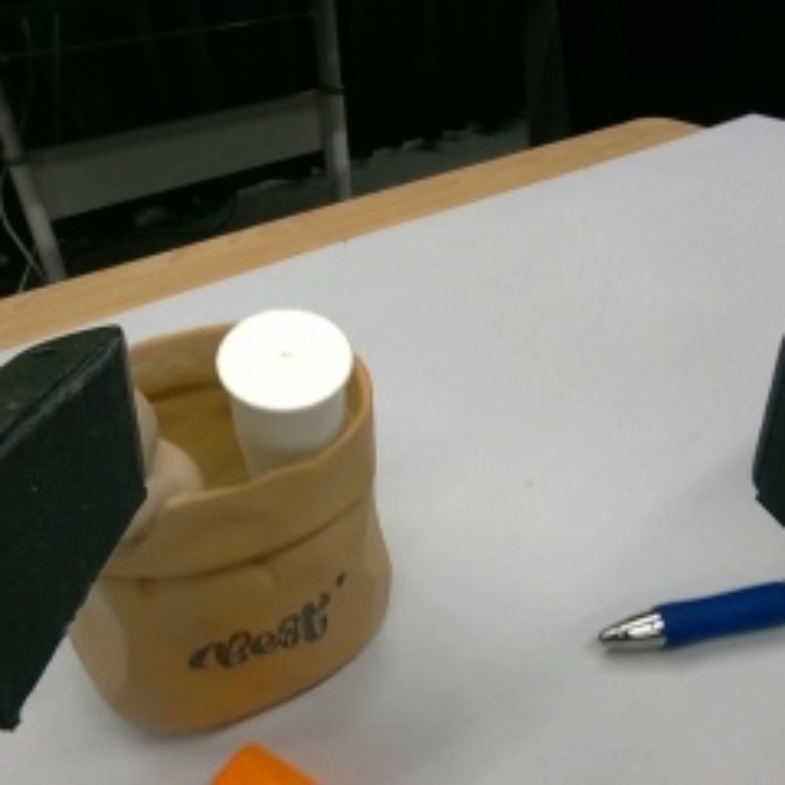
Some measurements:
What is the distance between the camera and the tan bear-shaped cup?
0.153 m.
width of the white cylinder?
0.024 m.
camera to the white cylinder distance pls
0.142 m.
